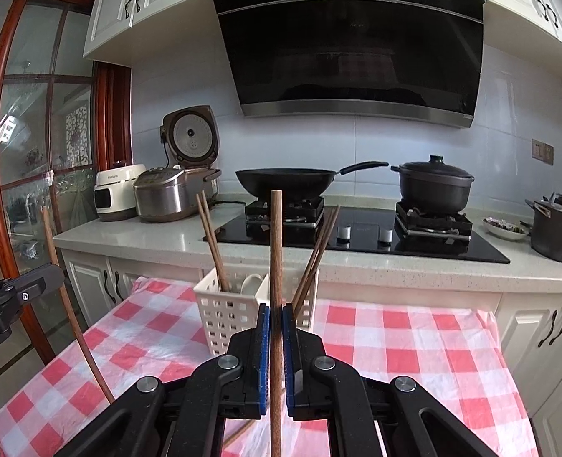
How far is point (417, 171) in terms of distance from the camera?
625 mm

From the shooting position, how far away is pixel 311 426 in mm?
249

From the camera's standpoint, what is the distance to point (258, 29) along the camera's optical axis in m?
0.690

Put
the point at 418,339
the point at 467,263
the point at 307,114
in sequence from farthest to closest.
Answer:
the point at 307,114
the point at 467,263
the point at 418,339

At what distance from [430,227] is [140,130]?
1431mm

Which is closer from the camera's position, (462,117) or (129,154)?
(462,117)

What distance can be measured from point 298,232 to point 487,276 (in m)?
0.493

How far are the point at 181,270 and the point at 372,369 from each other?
0.500 metres

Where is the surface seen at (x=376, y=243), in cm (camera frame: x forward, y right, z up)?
(58.3, 22.8, -3.3)

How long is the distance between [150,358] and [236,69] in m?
0.936

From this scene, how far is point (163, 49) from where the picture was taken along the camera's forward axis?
1.031 meters

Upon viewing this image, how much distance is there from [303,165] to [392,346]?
0.826 metres

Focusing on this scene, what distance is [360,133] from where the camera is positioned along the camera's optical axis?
0.959 meters

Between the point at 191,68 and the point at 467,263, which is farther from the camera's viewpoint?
the point at 191,68

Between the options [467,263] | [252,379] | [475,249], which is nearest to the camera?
[252,379]

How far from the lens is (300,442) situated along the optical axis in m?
0.227

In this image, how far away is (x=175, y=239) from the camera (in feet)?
2.228

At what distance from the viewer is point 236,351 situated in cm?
8.5

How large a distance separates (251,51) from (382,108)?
1.684 feet

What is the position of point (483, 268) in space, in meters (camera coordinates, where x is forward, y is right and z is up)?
(0.437, 0.452, -0.078)

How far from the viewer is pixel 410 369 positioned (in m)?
0.323

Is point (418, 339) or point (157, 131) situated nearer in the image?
point (418, 339)

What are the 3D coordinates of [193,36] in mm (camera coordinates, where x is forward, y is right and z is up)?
(975, -422, 976)
